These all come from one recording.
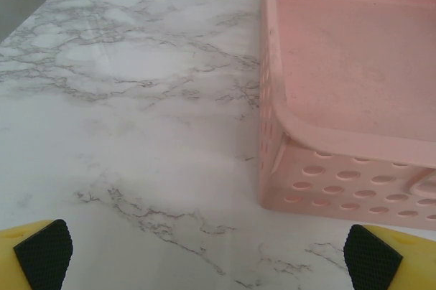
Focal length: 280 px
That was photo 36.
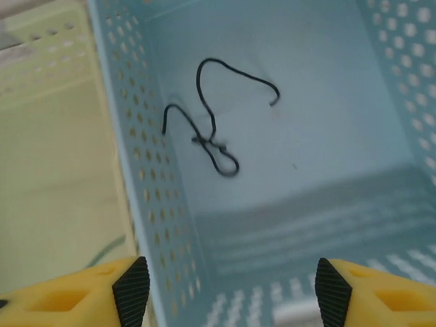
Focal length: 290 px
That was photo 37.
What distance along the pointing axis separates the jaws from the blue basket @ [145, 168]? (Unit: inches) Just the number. 4.3
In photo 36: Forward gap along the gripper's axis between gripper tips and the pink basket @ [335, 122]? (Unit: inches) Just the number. 4.7
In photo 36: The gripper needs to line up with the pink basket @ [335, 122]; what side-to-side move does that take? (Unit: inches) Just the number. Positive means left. -3.6
